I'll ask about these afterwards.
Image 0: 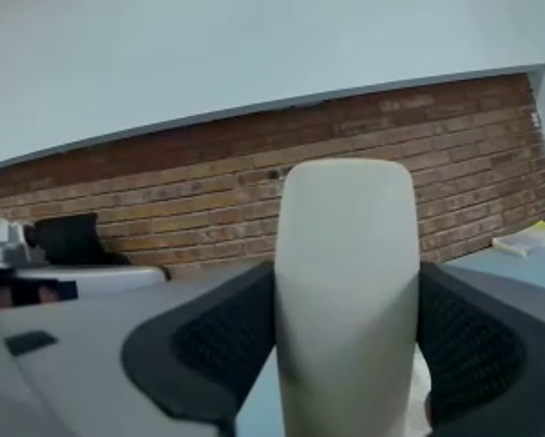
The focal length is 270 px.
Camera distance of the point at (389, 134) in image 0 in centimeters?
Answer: 87.4
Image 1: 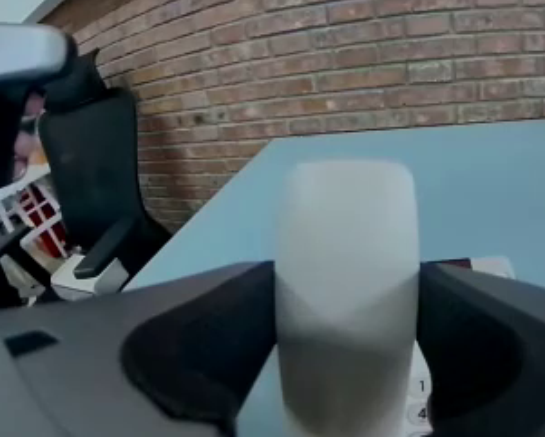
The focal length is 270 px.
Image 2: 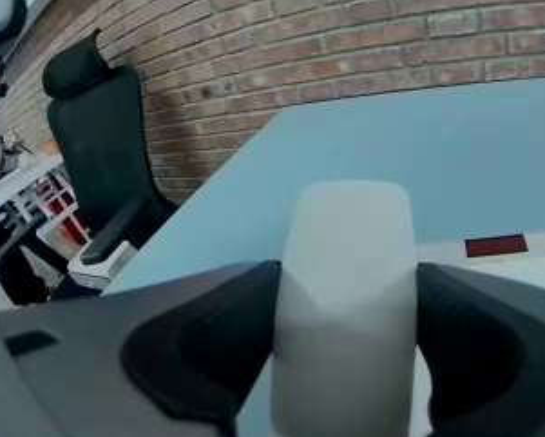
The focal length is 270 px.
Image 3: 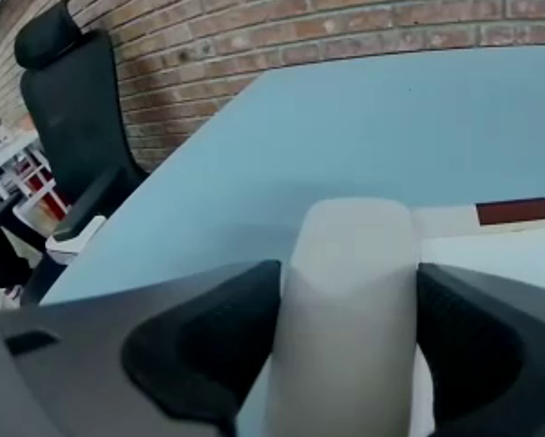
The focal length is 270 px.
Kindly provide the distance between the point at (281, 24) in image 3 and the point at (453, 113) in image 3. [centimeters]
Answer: 47.3
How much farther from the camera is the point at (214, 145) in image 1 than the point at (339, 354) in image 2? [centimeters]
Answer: 84.9
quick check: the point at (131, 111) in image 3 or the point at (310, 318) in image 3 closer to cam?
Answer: point at (310, 318) in image 3
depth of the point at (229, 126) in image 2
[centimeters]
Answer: 87.6
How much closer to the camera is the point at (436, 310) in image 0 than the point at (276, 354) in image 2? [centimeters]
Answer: 2.2
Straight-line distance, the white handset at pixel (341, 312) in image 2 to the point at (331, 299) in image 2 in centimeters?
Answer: 0.5
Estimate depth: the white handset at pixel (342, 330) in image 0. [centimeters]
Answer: 9.2
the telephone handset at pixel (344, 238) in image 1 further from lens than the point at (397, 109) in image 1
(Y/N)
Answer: N
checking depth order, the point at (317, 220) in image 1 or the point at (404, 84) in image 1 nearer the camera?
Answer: point at (317, 220) in image 1
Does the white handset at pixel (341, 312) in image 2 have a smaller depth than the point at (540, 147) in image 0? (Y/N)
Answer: Y
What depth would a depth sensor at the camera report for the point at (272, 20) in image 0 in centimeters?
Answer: 76.9
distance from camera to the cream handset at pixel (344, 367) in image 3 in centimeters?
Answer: 9.1
